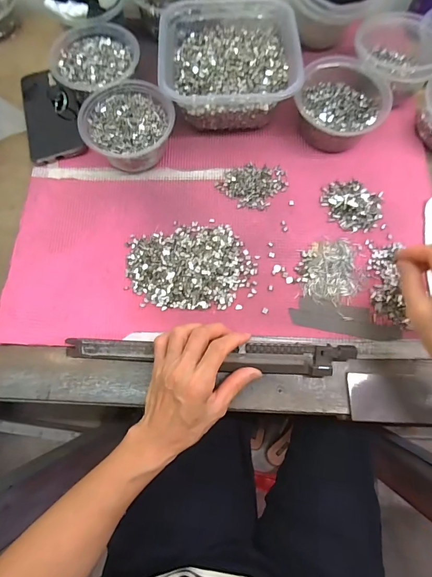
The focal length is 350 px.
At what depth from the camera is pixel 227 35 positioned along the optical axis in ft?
1.571

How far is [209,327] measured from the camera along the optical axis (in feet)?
1.187

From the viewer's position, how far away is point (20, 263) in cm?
43.1

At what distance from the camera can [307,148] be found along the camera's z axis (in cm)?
47.8

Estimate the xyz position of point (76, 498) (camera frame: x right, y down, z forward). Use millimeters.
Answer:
(-133, 200, 339)

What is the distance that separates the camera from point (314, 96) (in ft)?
1.543

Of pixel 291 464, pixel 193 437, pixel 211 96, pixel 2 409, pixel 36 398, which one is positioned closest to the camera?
pixel 193 437

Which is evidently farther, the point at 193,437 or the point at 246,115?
the point at 246,115

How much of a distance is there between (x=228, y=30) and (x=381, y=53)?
21.6 centimetres

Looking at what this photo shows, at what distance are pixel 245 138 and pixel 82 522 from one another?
0.480 metres

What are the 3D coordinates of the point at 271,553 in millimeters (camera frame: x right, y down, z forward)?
(72, 340, 457)

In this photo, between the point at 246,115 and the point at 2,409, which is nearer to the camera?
the point at 246,115

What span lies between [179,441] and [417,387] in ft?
0.856

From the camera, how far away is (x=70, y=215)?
1.473 feet

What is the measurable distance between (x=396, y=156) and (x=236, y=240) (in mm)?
243

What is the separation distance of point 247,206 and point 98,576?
529mm

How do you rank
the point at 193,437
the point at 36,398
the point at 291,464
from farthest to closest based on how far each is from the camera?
the point at 291,464 > the point at 36,398 > the point at 193,437

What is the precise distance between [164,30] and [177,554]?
697mm

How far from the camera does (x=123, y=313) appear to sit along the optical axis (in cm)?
41.1

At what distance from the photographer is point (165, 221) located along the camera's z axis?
44.7 cm

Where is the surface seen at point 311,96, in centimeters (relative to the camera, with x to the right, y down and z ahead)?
(12.7, -25.4, 47.0)

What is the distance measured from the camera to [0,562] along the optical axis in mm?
321

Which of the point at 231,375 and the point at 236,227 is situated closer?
the point at 231,375
